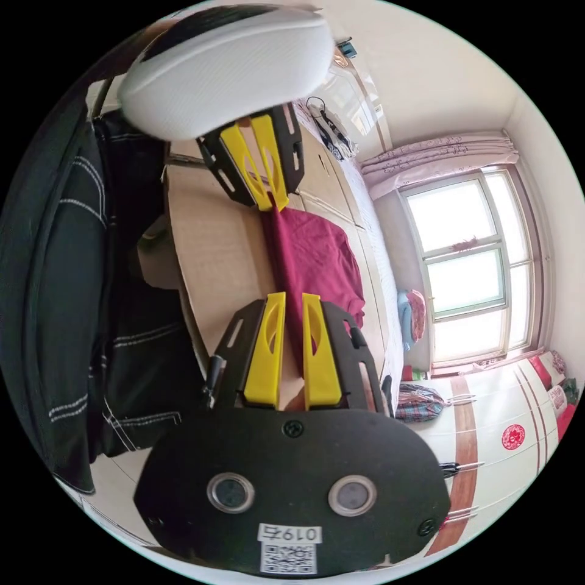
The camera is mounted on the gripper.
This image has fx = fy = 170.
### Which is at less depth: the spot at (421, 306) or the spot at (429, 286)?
That's the spot at (421, 306).

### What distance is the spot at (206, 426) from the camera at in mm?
Somewhere near 44mm.

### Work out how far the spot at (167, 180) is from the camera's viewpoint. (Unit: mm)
I'd estimate 162mm.

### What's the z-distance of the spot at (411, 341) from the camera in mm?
I'd estimate 2406mm.

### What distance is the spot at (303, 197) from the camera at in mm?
The camera is 464mm from the spot at (303, 197).

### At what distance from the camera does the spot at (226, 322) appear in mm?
214mm from the camera.

